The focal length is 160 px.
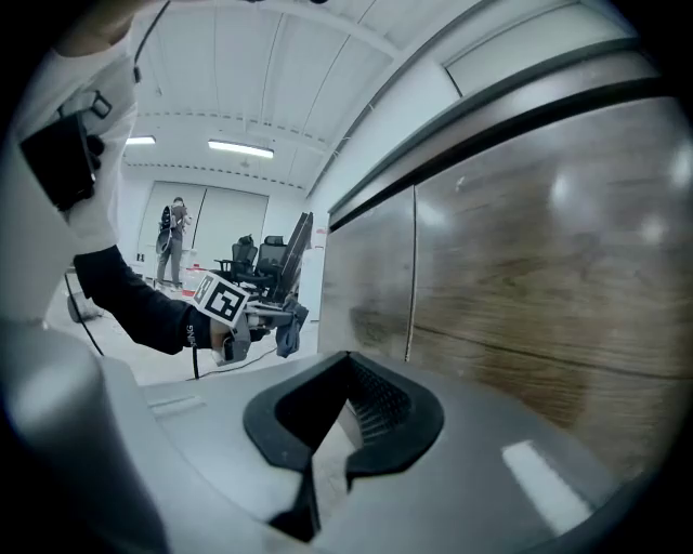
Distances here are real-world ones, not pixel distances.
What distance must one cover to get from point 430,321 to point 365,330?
0.15m

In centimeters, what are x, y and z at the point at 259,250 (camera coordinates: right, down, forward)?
(-147.7, -34.2, 233.4)

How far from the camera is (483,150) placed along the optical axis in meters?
0.13

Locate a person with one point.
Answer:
[173, 243]

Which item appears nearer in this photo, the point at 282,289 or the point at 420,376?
the point at 420,376

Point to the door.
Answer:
(520,292)

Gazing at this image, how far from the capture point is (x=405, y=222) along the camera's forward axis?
238 millimetres

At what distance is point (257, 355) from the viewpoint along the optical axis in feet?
2.77

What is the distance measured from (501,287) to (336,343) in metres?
0.39

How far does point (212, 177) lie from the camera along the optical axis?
9.021 feet

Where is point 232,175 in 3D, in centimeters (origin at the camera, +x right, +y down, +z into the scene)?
(-283.3, -225.8, 294.9)

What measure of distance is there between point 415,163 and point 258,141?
3.33 m

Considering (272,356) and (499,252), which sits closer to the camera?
(499,252)

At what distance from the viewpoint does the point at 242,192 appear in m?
3.10

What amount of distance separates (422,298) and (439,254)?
0.06 m

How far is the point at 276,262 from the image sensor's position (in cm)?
233.6

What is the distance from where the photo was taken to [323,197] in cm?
272.2

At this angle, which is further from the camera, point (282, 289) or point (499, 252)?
point (282, 289)

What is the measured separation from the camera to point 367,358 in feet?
0.32
